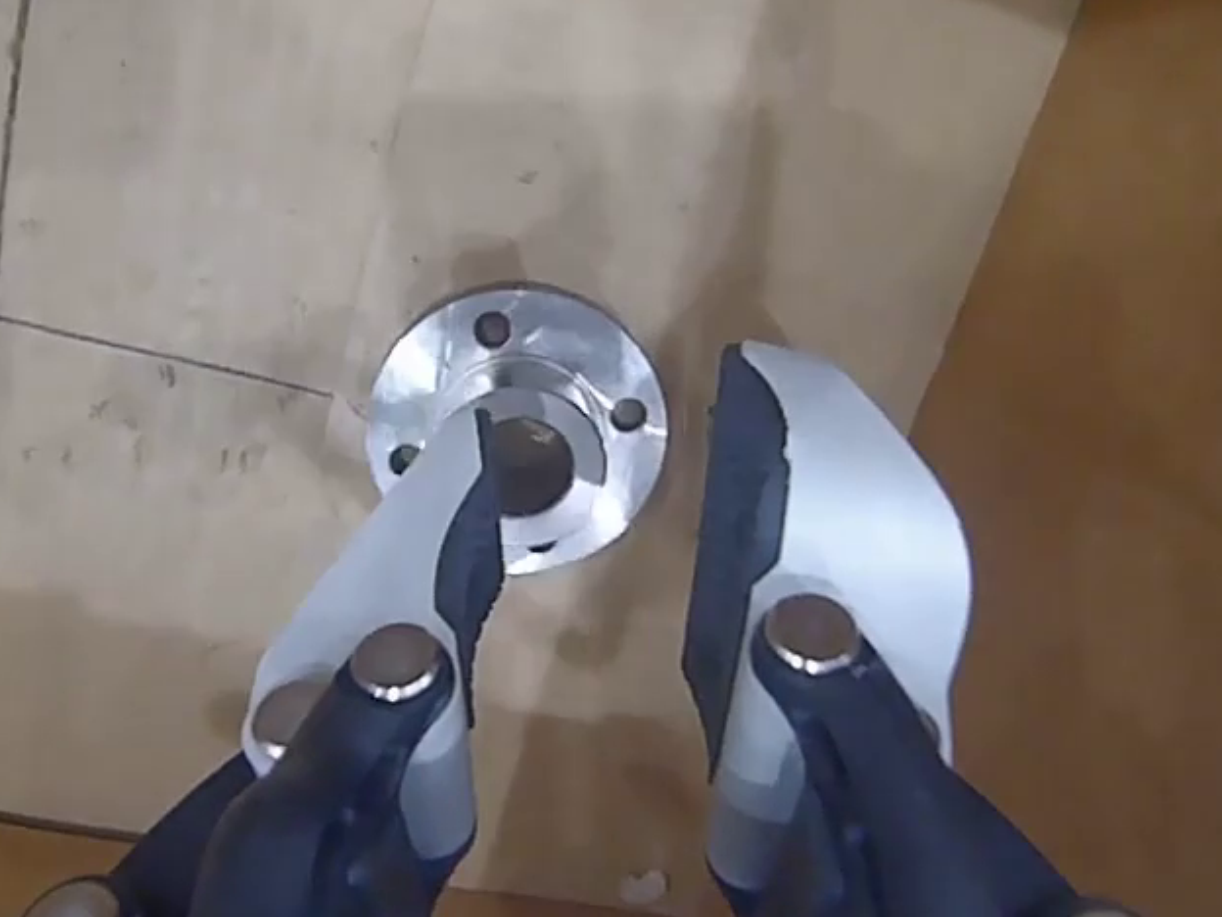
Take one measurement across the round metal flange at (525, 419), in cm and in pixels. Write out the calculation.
True span ≈ 5.5 cm
Endpoints: (395, 343), (652, 494)
Apparent span = √((652 - 395)² + (494 - 343)²) = 298 px
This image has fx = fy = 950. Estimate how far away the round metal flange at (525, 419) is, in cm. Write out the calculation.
Depth = focal length · true span / apparent span = 950 · 5.5 / 298 = 17.5 cm
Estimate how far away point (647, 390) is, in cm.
17.6
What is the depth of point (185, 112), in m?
0.155
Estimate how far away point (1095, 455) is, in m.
0.142
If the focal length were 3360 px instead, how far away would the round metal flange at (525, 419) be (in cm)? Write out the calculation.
Depth = focal length · true span / apparent span = 3360 · 5.5 / 298 = 62.0 cm
